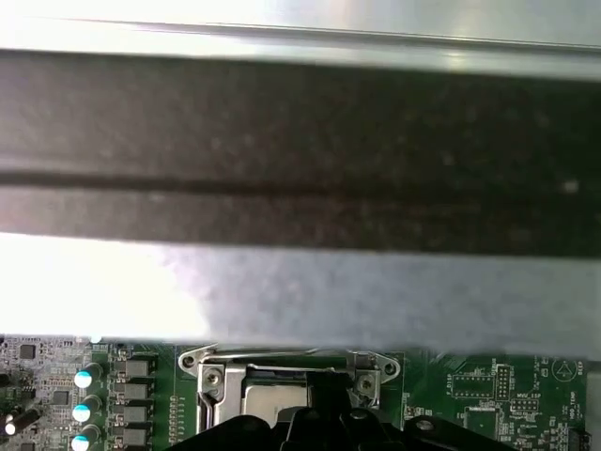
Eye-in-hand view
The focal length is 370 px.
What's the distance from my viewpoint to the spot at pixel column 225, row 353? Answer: I'd estimate 16.8 cm.
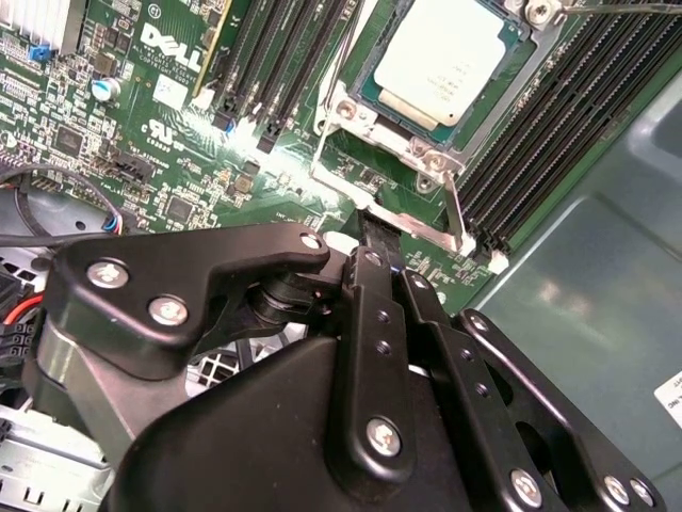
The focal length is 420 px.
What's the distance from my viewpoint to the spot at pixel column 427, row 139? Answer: I'd estimate 18.9 cm.
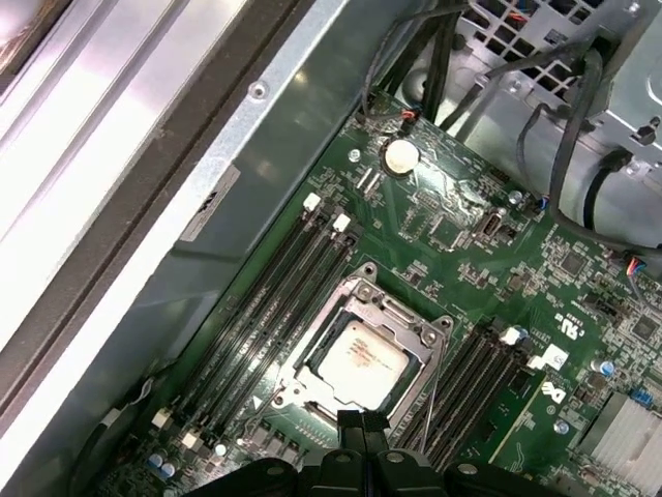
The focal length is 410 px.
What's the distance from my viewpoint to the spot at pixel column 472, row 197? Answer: I'd estimate 24.9 cm.
